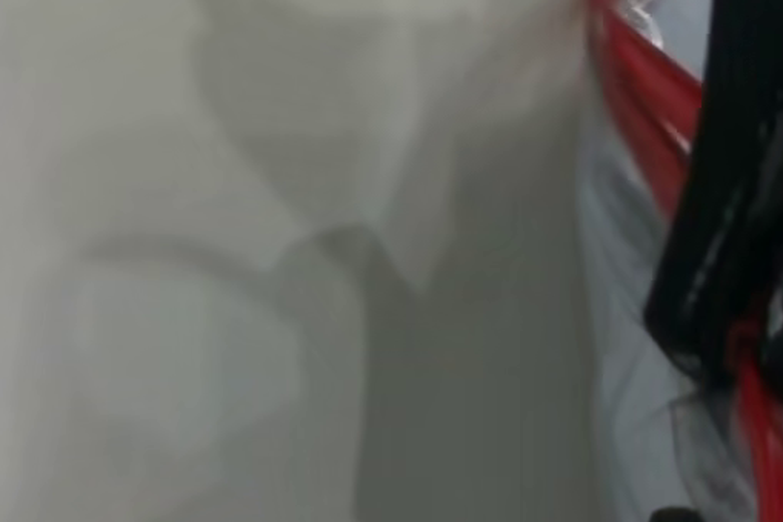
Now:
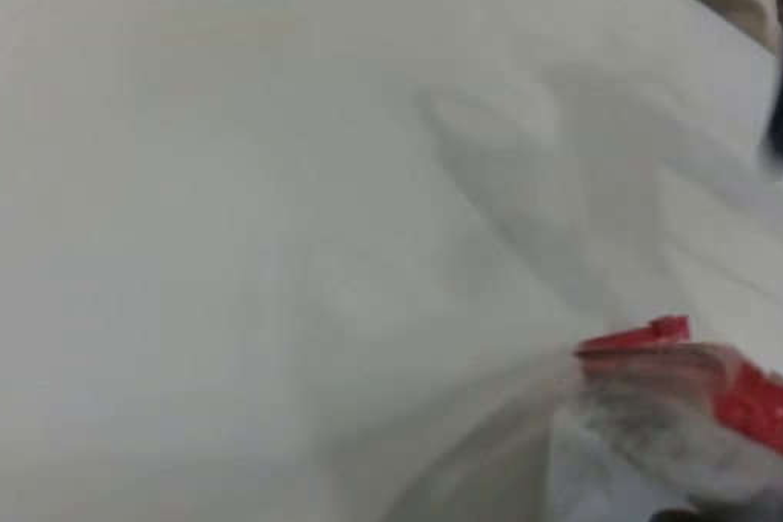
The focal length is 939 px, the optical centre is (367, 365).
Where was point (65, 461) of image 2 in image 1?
out of view
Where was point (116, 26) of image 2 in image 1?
out of view
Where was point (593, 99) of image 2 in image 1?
out of view
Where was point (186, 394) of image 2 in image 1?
out of view
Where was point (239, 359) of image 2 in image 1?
[27, 116]
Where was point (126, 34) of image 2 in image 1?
out of view
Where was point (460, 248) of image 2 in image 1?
out of view
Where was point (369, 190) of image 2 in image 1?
out of view
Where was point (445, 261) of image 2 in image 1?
out of view
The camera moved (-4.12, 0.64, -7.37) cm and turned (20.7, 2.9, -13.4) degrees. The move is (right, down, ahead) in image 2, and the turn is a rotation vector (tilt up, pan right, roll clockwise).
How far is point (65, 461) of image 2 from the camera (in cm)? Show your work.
In image 1: out of view, so can't triangulate
Estimated depth ≈ 24.3 cm
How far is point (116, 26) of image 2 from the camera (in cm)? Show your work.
In image 1: out of view, so can't triangulate
Estimated depth ≈ 36.6 cm
